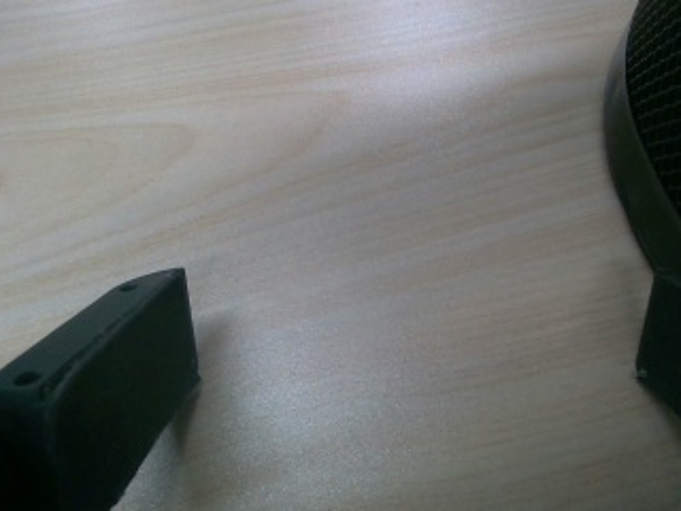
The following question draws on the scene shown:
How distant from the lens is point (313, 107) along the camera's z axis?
12.9 cm

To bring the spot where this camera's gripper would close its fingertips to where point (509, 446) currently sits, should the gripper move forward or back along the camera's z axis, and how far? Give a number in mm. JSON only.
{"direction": "back", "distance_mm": 23}

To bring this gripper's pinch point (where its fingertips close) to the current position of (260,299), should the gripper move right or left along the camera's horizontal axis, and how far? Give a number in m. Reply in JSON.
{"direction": "left", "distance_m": 0.035}

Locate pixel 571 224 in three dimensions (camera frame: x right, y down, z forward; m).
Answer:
(0.057, -0.008, 0.110)

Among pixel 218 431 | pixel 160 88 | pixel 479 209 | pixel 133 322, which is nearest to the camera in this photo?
pixel 133 322

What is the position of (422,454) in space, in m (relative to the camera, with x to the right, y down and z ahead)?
(0.016, 0.039, 0.088)

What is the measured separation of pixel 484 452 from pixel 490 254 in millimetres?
44

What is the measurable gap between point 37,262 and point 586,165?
137 mm

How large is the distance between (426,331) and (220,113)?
0.081m

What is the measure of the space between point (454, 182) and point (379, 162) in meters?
0.020

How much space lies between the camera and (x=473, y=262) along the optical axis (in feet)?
0.348

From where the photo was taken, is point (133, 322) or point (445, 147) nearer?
point (133, 322)

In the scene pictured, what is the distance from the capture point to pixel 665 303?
7.5 centimetres

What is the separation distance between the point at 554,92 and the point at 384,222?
0.067m

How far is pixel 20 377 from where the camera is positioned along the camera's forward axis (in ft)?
0.185

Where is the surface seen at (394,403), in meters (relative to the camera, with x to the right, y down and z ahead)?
(0.011, 0.030, 0.093)

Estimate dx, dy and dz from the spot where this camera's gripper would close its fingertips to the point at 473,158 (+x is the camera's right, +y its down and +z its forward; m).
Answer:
(0.018, -0.032, 0.008)

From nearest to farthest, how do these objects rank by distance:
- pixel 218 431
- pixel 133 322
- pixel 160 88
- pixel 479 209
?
pixel 133 322
pixel 218 431
pixel 479 209
pixel 160 88

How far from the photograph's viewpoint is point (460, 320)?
10.0cm

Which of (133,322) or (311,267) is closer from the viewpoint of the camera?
(133,322)

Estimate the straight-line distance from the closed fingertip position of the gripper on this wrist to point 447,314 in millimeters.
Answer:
14

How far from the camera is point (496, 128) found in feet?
0.406

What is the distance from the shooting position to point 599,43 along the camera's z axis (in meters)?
0.137

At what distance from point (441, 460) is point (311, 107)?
0.095 meters

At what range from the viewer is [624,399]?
91 mm

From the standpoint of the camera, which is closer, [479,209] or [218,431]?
[218,431]

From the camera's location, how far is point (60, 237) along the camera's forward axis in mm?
113
